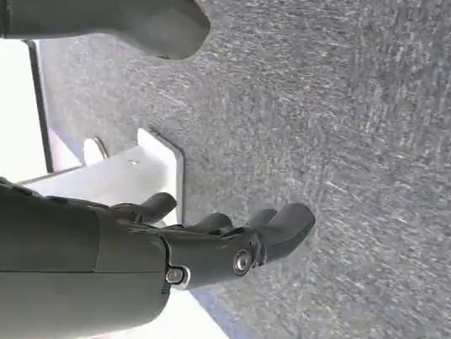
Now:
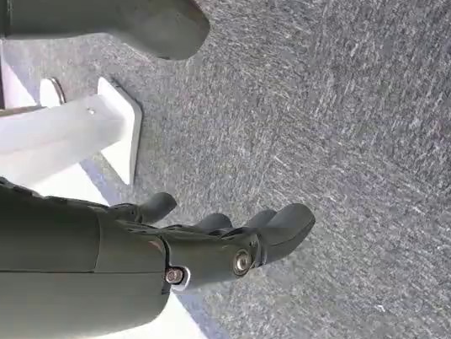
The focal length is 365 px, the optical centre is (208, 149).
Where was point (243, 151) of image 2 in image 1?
[293, 181]
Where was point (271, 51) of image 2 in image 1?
[308, 73]
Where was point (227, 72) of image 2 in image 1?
[265, 102]
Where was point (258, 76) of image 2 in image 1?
[298, 100]
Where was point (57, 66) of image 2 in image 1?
[98, 125]
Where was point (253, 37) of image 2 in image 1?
[288, 62]
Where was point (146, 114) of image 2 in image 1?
[187, 158]
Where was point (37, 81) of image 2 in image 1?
[81, 142]
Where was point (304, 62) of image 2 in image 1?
[345, 77]
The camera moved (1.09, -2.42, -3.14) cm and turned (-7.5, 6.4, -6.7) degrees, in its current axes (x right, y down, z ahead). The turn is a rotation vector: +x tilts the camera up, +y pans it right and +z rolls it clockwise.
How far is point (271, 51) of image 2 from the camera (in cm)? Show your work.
In image 1: (308, 73)
Lens distortion: small
Corrected for the turn = (308, 73) rotated by (7.5, -6.4, 6.7) degrees = (279, 34)
Shift in y = 34 - 51 = -17 px
Pixels from centre = 34 - 149 = -115 px
Depth = (focal length × move down - pixels from centre × move ahead) / shift = (365 × (-2.42) - (-115) × (-3.14)) / (-17) = (-883.3 - 361.1) / (-17) = -1244.4 / (-17) = 73.2 cm
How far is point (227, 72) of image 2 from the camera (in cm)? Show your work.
In image 1: (265, 102)
Lens distortion: small
Corrected for the turn = (265, 102) rotated by (7.5, -6.4, 6.7) degrees = (233, 58)
Shift in y = 58 - 72 = -14 px
Pixels from centre = 58 - 149 = -91 px
Depth = (focal length × move down - pixels from centre × move ahead) / shift = (365 × (-2.42) - (-91) × (-3.14)) / (-14) = (-883.3 - 285.74) / (-14) = -1169.04 / (-14) = 83.5 cm
